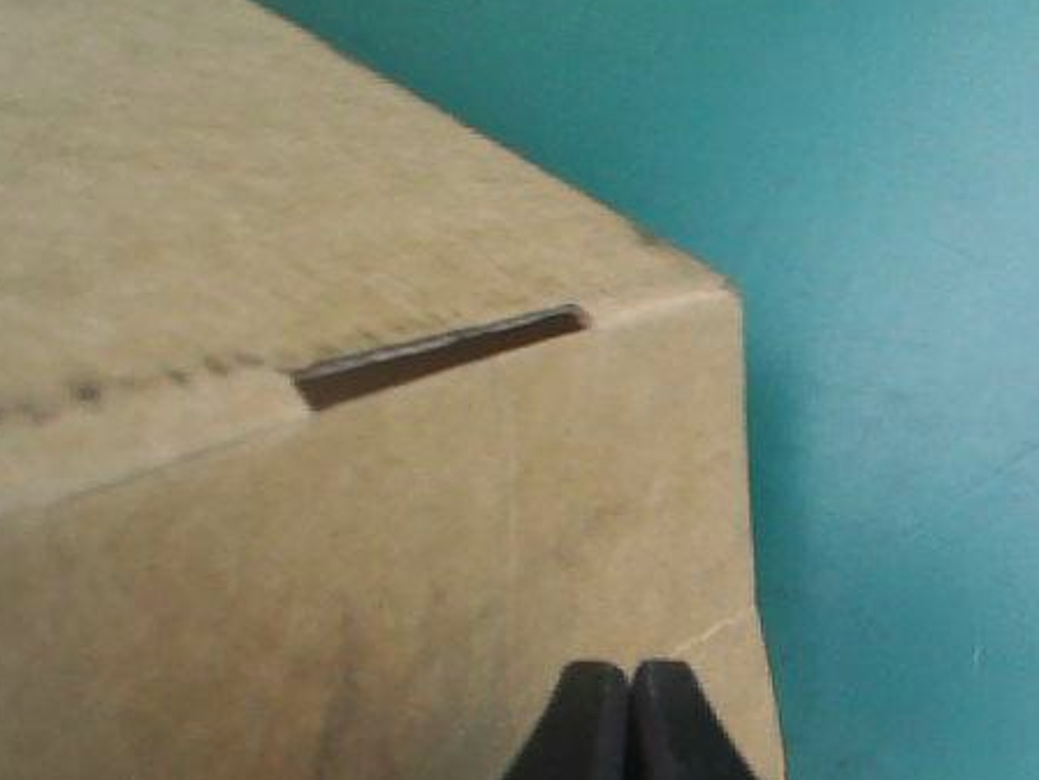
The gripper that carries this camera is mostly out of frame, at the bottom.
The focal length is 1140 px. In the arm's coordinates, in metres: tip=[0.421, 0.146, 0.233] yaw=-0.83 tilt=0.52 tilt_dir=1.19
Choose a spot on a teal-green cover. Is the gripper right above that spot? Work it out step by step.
Teal-green cover: pixel (1035, 405)
Going straight down, the gripper lands at: (768, 651)
Offset right in the picture ≈ 0.058 m
Offset up in the picture ≈ 0.056 m
Picture right, in the arm's axes = (cos(yaw), sin(yaw)) = (cos(-0.83), sin(-0.83)) = (0.675, -0.738)
Picture up, in the arm's axes = (-sin(yaw), cos(yaw)) = (0.738, 0.675)
Move = offset right · picture right + offset up · picture up = 0.058 · (0.675, -0.738) + 0.056 · (0.738, 0.675) = (0.080, -0.005) m
New position = tip + move = (0.421, 0.146) + (0.080, -0.005) = (0.501, 0.141) m
Length of the move = √(0.080² + (-0.005)²) = 0.080 m
Lined up (within 0.02 m)? 0.080 ≥ 0.02, so no
